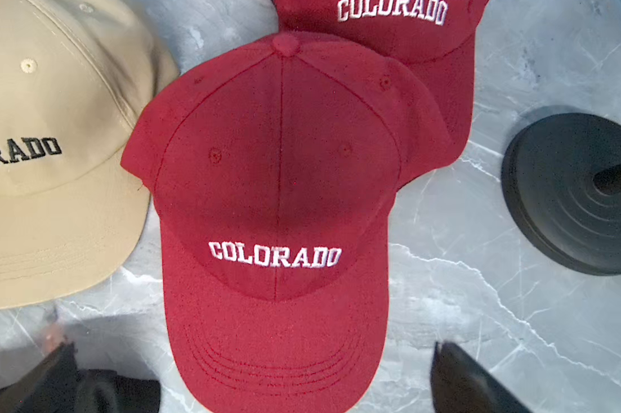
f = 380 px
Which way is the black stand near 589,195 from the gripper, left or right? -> right
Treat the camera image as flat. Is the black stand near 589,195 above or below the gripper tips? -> above
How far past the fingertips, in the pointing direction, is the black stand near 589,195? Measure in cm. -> 17 cm
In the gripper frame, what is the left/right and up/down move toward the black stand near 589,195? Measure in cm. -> right 24 cm / down 6 cm
